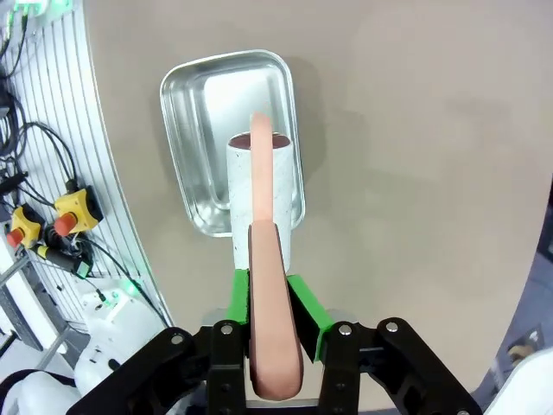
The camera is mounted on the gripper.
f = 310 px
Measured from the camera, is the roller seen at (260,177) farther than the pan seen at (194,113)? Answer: No
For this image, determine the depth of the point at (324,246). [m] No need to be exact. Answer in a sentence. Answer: The camera sees the point at (324,246) at a depth of 0.40 m.
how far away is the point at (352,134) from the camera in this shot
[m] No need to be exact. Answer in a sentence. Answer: The point at (352,134) has a depth from the camera of 0.33 m.
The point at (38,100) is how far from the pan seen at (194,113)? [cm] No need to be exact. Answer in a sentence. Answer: The vector from the pan seen at (194,113) to the point at (38,100) has a length of 46 cm.
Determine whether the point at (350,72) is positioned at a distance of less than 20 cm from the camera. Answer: No
